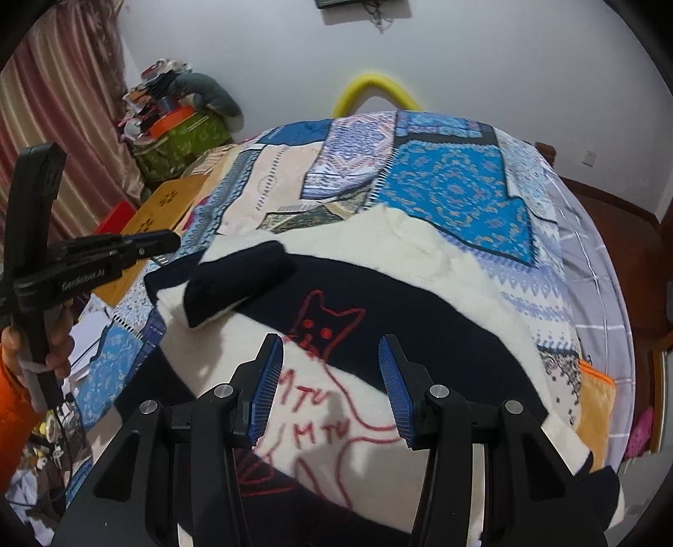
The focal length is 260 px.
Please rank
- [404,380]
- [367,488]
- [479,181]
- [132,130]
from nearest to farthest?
[404,380] → [367,488] → [479,181] → [132,130]

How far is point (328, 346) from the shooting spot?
0.215 metres

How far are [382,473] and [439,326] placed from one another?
13.2 cm

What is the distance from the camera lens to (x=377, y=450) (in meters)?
0.161

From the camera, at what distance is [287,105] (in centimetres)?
126.5

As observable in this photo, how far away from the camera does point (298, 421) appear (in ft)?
0.595

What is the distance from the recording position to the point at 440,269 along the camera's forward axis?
0.245m

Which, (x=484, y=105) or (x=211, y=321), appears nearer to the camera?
(x=211, y=321)

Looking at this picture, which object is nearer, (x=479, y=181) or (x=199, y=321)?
(x=199, y=321)

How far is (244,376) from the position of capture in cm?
8.6

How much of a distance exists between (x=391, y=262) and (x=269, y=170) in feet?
1.460

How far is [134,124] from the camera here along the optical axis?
1180 millimetres

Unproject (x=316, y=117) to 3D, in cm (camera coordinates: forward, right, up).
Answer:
(129.1, -7.1, 93.4)

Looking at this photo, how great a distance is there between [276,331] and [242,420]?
164mm

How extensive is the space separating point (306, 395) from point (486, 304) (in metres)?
0.189

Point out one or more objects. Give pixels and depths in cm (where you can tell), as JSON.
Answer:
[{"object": "wooden lap table", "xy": [168, 202], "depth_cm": 72.1}, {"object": "patchwork bedspread", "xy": [454, 185], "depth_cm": 38.8}, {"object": "green box", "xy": [185, 139], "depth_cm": 119.9}, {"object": "yellow hoop", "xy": [374, 88]}]

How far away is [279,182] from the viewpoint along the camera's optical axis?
0.546 m

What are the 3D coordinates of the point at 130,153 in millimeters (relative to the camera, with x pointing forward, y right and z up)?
(1278, -1413, 897)
